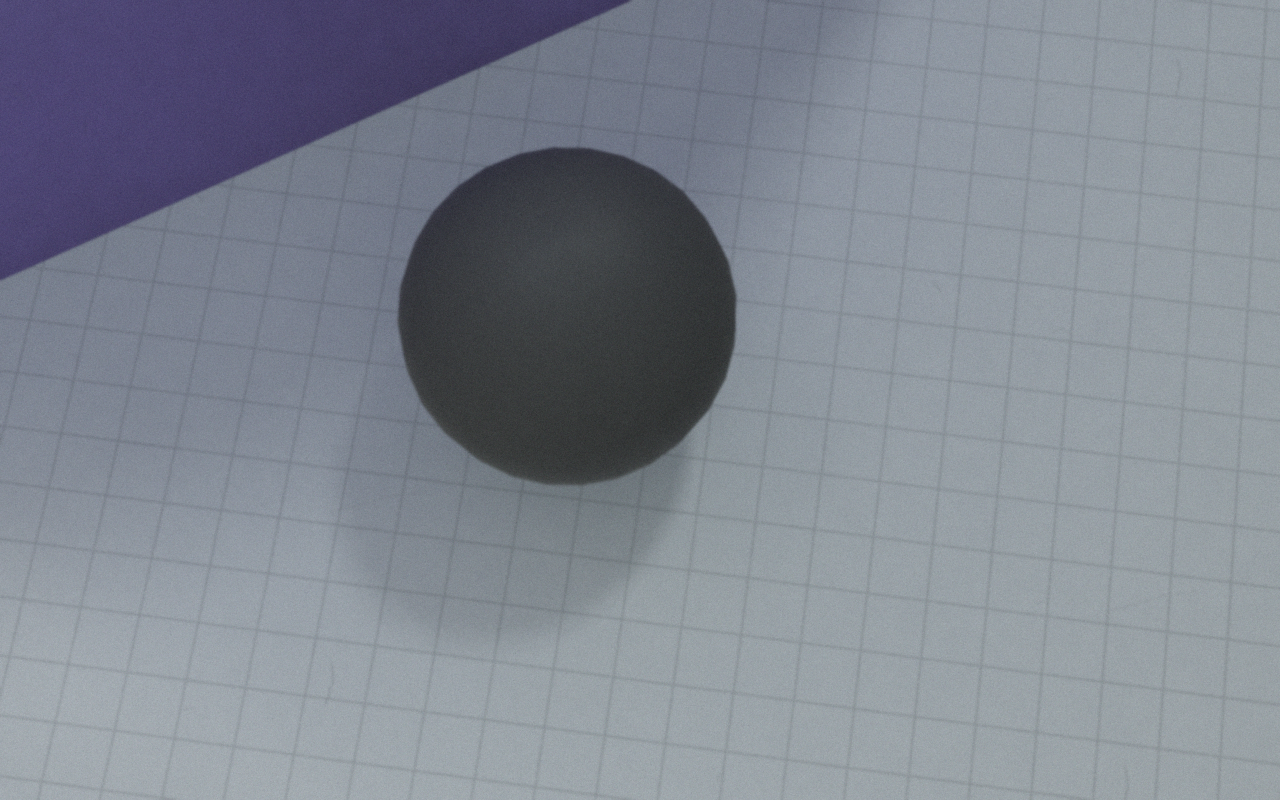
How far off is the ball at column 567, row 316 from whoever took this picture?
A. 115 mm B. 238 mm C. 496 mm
C. 496 mm
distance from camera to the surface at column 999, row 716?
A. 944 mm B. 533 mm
B. 533 mm
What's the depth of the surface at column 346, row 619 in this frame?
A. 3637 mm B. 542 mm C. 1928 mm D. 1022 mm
B. 542 mm
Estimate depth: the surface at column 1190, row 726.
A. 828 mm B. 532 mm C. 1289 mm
B. 532 mm
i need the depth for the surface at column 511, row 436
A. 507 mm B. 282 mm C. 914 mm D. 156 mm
A. 507 mm
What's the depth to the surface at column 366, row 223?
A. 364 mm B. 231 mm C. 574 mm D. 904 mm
C. 574 mm
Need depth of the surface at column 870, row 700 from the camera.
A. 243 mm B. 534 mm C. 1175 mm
B. 534 mm
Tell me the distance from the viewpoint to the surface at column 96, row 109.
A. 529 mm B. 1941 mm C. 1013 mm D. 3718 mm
A. 529 mm
